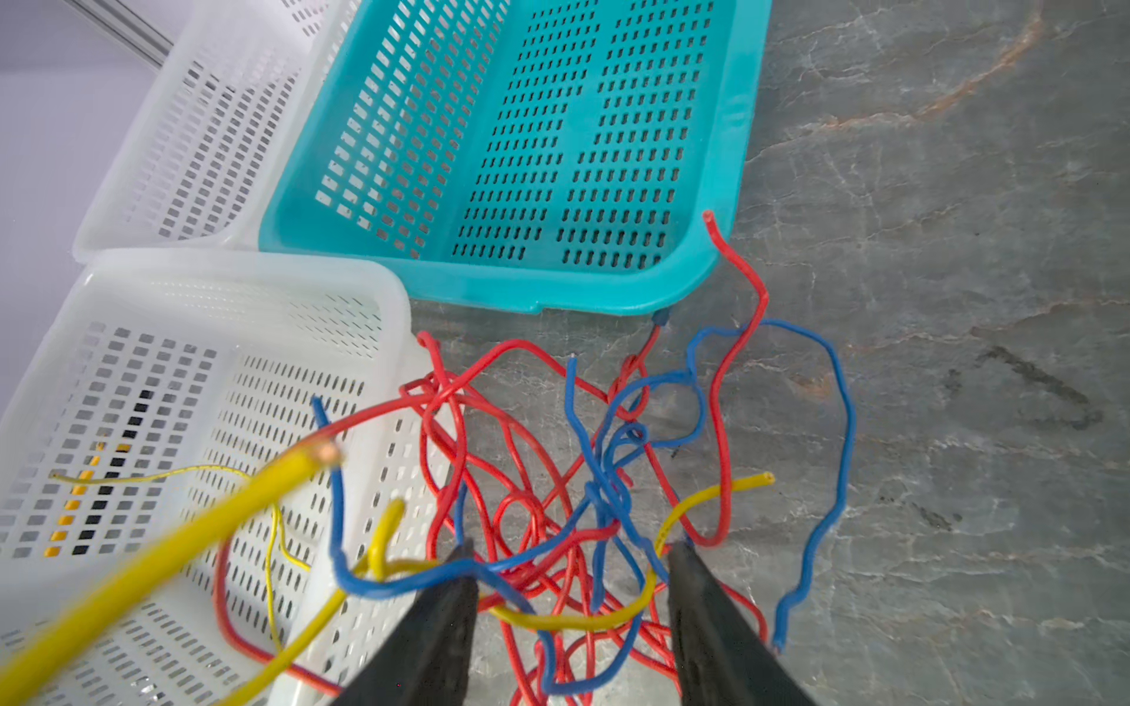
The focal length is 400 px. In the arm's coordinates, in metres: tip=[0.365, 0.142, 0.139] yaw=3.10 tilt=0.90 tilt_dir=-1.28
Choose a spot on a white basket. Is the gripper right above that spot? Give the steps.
White basket: pixel (194, 344)
Where the gripper would land: (660, 531)
Offset right in the image ≈ -0.392 m
Offset up in the image ≈ 0.138 m
Image right, in the arm's axes = (cos(yaw), sin(yaw)) = (cos(3.10), sin(3.10)) = (-0.999, 0.042)
Image up, in the arm's axes = (-sin(yaw), cos(yaw)) = (-0.042, -0.999)
Move = offset right × image right + offset up × image up = -0.392 × (-0.999, 0.042) + 0.138 × (-0.042, -0.999) = (0.386, -0.154) m
Target = tip + move = (0.365, 0.142) + (0.386, -0.154) = (0.751, -0.012) m
Distance to move = √(0.386² + (-0.154)²) = 0.416 m
Lined up (within 0.02 m)? 0.416 ≥ 0.02, so no
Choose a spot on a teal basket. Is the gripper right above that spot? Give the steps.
Teal basket: pixel (519, 148)
Where the gripper would land: (660, 531)
Offset right in the image ≈ -0.088 m
Offset up in the image ≈ 0.264 m
Image right, in the arm's axes = (cos(yaw), sin(yaw)) = (cos(3.10), sin(3.10)) = (-0.999, 0.042)
Image up, in the arm's axes = (-sin(yaw), cos(yaw)) = (-0.042, -0.999)
Move = offset right × image right + offset up × image up = -0.088 × (-0.999, 0.042) + 0.264 × (-0.042, -0.999) = (0.077, -0.267) m
Target = tip + move = (0.365, 0.142) + (0.077, -0.267) = (0.442, -0.125) m
Distance to move = √(0.077² + (-0.267)²) = 0.278 m
Lined up (within 0.02 m)? 0.278 ≥ 0.02, so no
